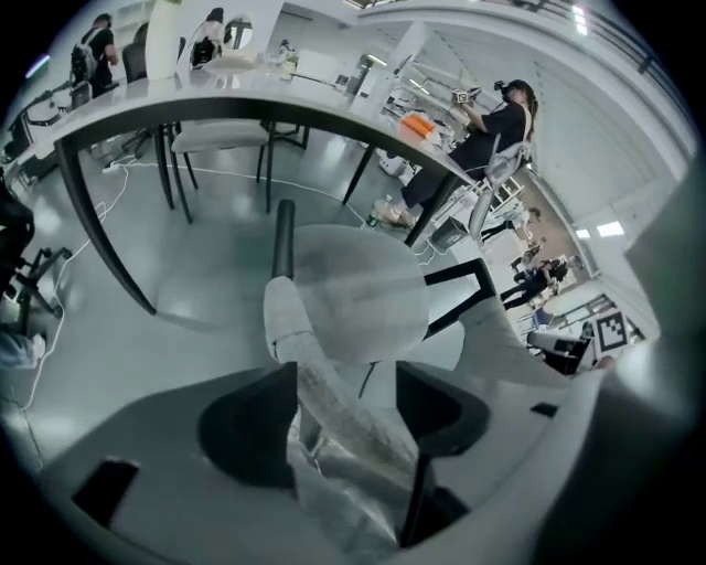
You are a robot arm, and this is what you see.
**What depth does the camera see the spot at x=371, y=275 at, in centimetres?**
Around 43.1 centimetres.

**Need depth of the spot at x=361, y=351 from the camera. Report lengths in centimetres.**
Depth: 34.4 centimetres.

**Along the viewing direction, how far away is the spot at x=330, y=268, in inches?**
Estimated at 15.2 inches.

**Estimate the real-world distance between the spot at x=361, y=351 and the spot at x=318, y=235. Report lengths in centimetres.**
About 29.8 centimetres apart.

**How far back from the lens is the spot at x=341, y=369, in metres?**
Looks like 0.728 metres.

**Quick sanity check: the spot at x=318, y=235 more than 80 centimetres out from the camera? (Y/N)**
N.

